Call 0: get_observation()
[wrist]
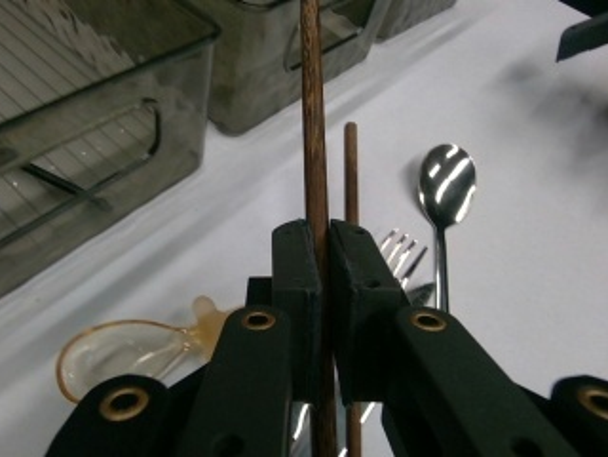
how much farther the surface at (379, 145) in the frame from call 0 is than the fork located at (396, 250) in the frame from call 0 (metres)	0.044
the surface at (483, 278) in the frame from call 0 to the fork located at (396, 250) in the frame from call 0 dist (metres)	0.050
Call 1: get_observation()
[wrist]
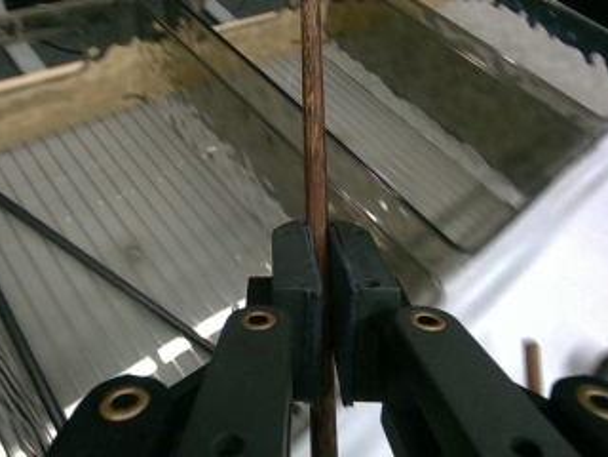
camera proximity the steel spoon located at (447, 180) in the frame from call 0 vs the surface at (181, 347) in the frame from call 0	surface at (181, 347) in the frame from call 0
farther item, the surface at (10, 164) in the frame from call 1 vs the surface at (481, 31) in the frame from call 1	surface at (481, 31) in the frame from call 1
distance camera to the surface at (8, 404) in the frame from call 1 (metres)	0.137
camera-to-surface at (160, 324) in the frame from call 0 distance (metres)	0.155
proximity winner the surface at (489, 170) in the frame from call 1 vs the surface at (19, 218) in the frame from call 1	surface at (19, 218) in the frame from call 1
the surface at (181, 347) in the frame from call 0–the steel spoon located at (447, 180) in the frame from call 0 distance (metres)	0.170
